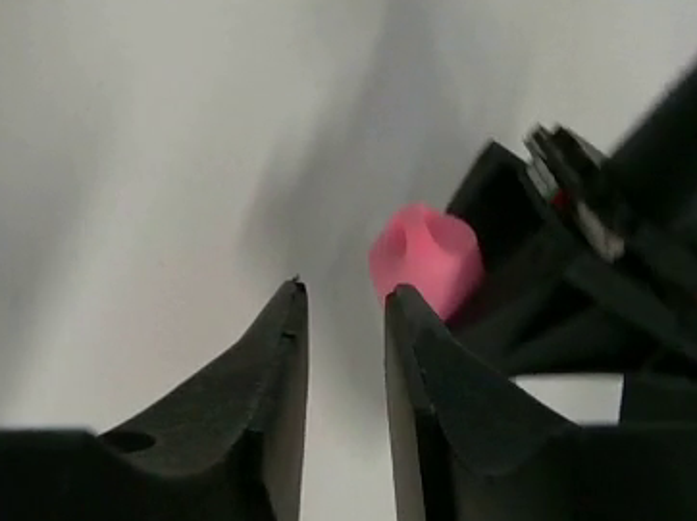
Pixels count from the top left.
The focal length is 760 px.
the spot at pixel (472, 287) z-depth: 27.5 cm.
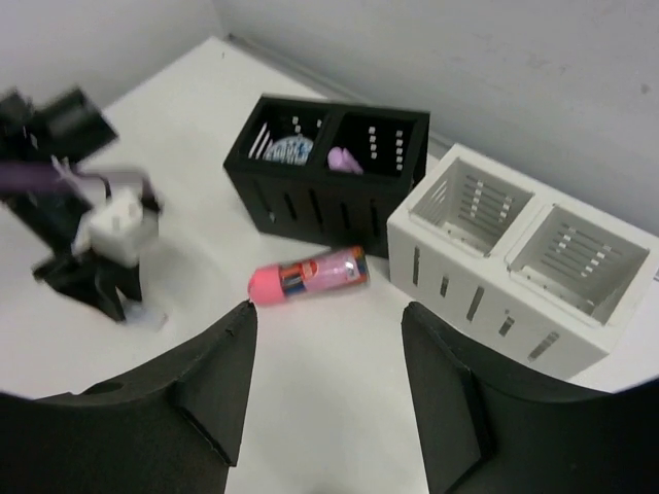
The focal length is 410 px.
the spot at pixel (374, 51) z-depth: 59.6 cm.
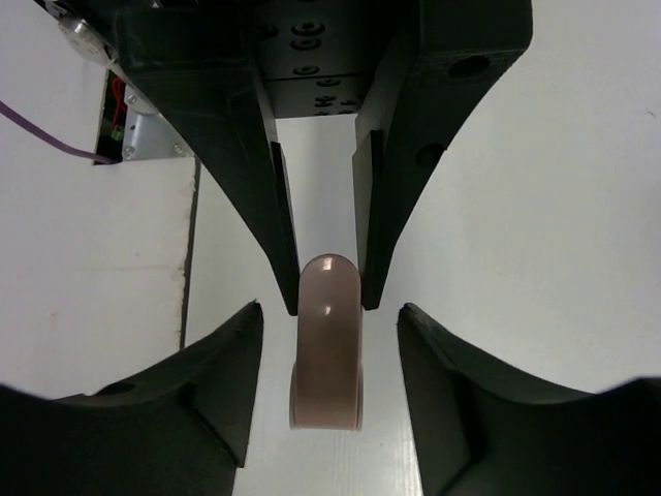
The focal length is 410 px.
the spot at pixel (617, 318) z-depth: 36.0 cm.
